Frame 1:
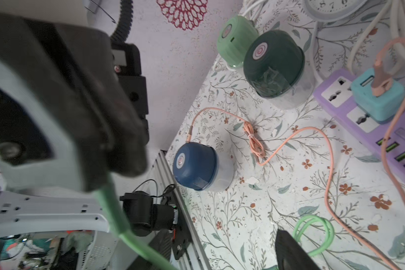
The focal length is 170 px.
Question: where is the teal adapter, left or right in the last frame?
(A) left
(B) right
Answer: (B) right

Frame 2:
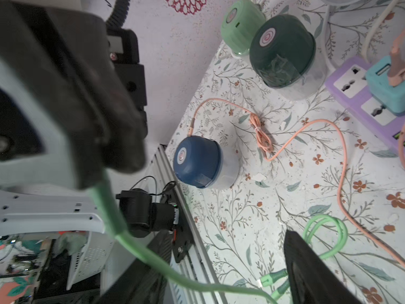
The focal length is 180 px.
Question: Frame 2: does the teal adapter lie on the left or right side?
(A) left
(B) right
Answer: (B) right

